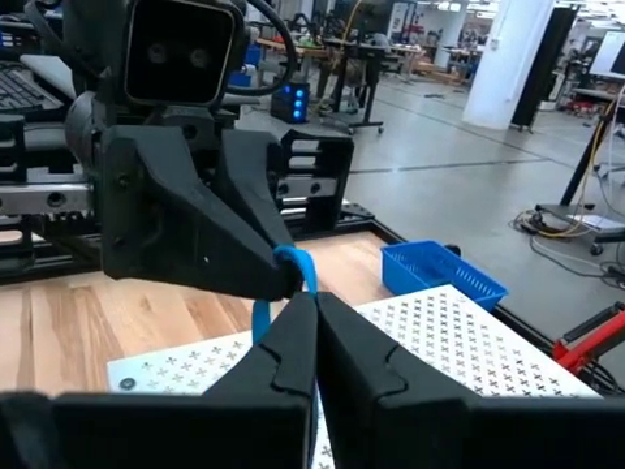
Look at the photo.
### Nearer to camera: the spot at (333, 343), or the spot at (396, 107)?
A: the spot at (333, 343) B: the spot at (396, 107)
A: the spot at (333, 343)

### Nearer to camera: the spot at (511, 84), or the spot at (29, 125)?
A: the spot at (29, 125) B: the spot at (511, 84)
A: the spot at (29, 125)

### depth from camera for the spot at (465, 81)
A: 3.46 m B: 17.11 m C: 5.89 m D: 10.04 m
C: 5.89 m

